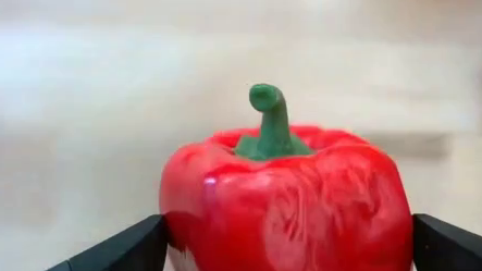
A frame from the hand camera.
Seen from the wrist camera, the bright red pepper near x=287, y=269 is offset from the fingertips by 0.005m to the left.
